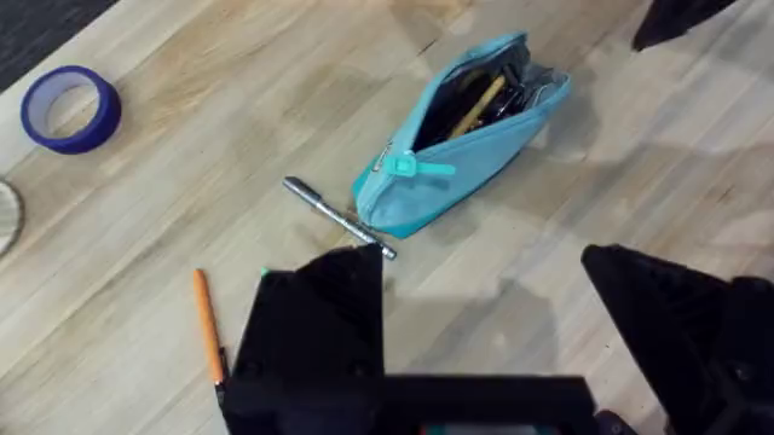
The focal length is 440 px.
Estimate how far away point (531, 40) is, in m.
0.493
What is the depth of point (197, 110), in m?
0.493
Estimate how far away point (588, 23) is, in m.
0.494
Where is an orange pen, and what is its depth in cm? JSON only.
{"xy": [213, 351], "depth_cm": 42.3}
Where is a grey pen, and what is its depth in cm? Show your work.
Location: (296, 186)
Edges: (285, 177), (396, 257)
Size in pixels = sqrt((396 - 285)^2 + (257 - 177)^2) = 137 px
Real size: about 14.2 cm
Distance from the camera = focal length * real size / size in pixels = 440 * 14.2 / 137 = 45.6 cm
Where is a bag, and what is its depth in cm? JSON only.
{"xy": [423, 175], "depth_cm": 38.5}
